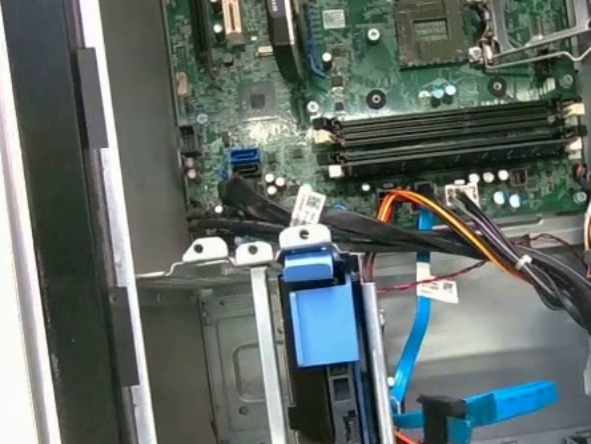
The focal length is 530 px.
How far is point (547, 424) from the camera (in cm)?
34.5
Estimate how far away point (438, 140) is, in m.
0.316
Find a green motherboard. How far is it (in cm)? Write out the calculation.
Location: (414, 58)
Edge pixels: (176, 98), (578, 98)
Size in the image = 578 - 176 = 402 px
Real size ≈ 24.3 cm
Distance = focal length * real size / size in the image = 530 * 24.3 / 402 = 32.0 cm
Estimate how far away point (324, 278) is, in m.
0.177
